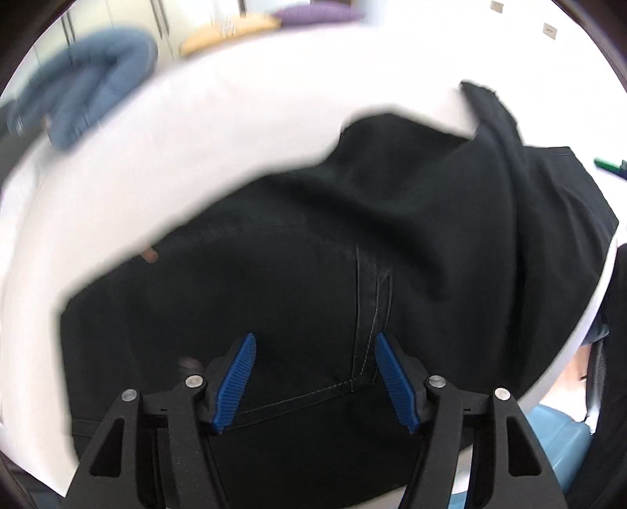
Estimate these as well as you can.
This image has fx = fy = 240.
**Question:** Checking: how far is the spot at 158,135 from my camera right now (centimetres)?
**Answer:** Relative to the camera, the spot at 158,135 sits at a depth of 28.8 cm.

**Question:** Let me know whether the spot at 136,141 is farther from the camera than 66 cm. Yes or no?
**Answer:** no

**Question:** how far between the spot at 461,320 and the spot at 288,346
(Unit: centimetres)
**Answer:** The vector from the spot at 461,320 to the spot at 288,346 has a length of 11.2 cm.

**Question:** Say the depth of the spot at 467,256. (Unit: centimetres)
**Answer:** From the lens, the spot at 467,256 is about 14.3 cm away.

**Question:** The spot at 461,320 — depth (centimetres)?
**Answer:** From where the picture was taken, the spot at 461,320 is about 13.6 cm away.

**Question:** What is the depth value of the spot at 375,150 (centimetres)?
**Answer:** Seen from the camera, the spot at 375,150 lies at a depth of 18.6 cm.

